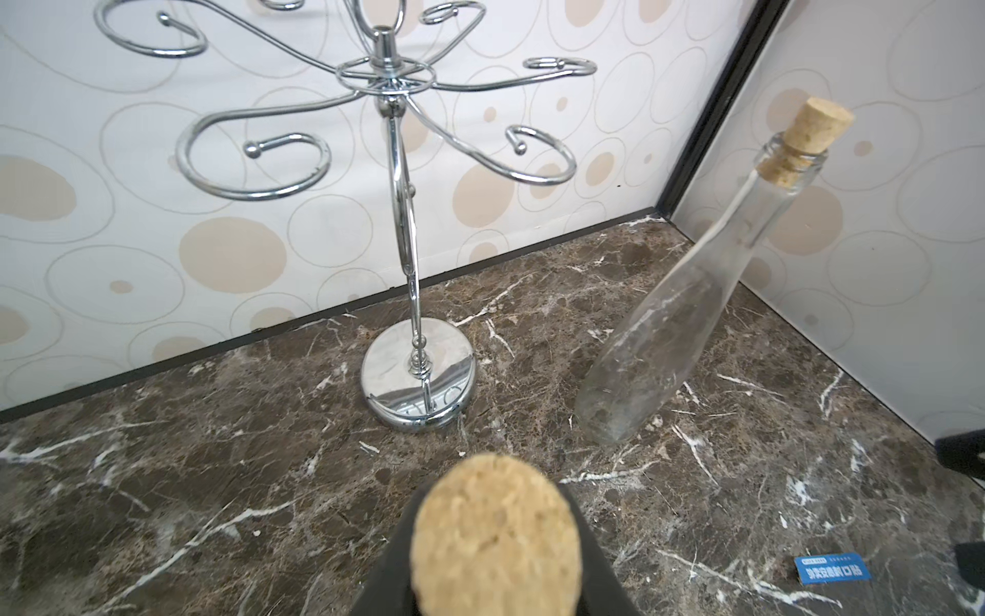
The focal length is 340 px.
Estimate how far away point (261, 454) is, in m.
0.372
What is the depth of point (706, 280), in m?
0.238
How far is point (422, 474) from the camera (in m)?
0.371
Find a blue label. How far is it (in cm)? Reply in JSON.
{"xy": [836, 568], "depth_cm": 34.4}
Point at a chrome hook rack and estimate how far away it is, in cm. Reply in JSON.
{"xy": [418, 377], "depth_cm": 41.5}
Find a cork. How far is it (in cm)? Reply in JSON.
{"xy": [484, 507], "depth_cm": 6.8}
